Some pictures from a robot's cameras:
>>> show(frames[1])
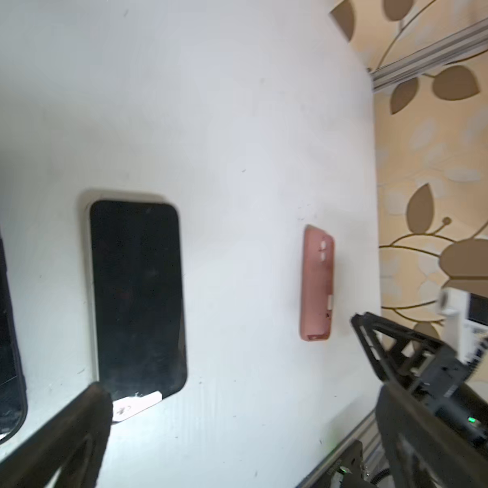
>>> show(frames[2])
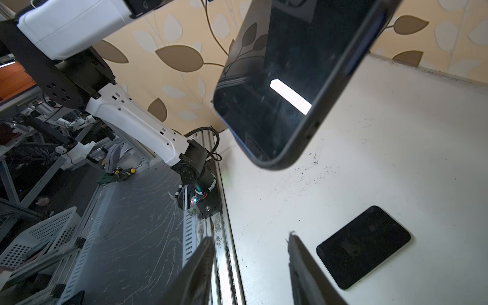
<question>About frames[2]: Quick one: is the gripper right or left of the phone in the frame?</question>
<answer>left</answer>
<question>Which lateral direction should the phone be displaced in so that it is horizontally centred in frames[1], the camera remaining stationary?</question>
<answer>right</answer>
